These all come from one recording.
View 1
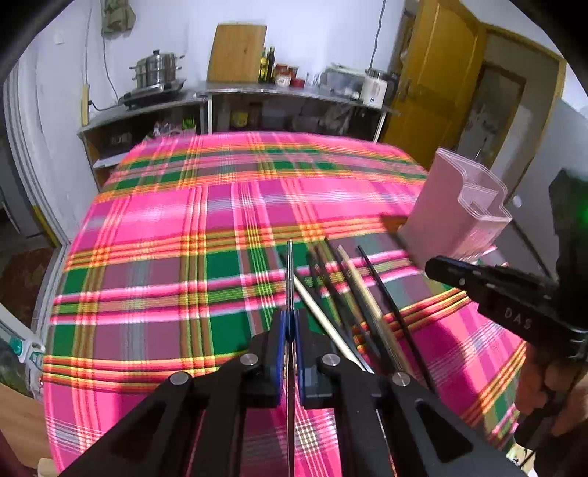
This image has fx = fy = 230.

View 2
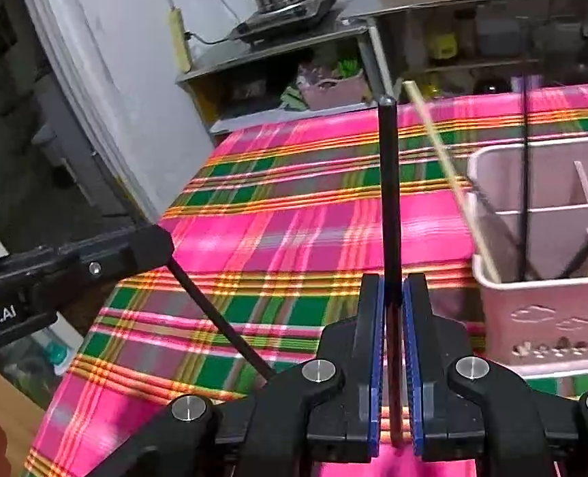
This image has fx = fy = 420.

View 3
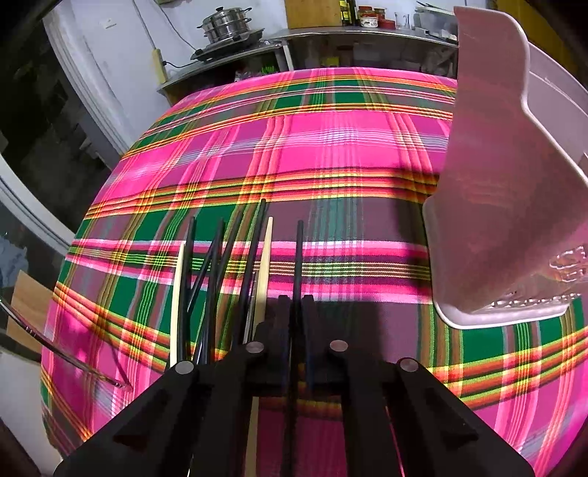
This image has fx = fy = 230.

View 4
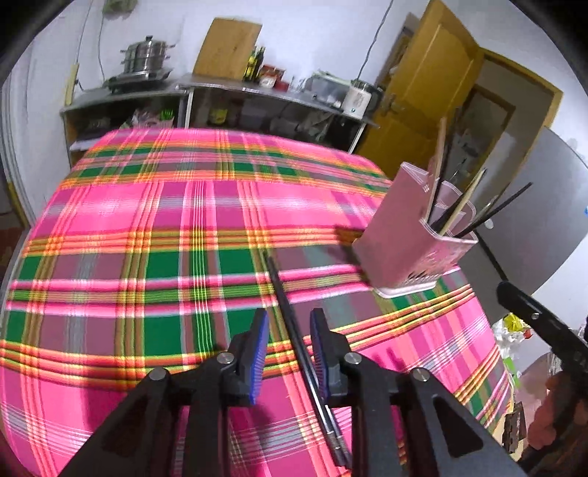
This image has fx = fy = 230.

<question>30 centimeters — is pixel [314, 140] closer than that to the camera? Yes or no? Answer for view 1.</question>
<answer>No</answer>
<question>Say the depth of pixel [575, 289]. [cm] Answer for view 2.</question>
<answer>Close to 19.0 centimeters.</answer>
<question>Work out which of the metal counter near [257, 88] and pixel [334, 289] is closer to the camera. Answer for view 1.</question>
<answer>Pixel [334, 289] is nearer.</answer>
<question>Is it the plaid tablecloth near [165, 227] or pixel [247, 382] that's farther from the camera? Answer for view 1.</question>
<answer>Farther: the plaid tablecloth near [165, 227]</answer>
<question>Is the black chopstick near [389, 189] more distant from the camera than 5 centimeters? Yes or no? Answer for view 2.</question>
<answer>Yes</answer>
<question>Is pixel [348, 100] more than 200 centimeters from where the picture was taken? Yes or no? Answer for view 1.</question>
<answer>No</answer>
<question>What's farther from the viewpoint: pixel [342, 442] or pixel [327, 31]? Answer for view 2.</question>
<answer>pixel [327, 31]</answer>
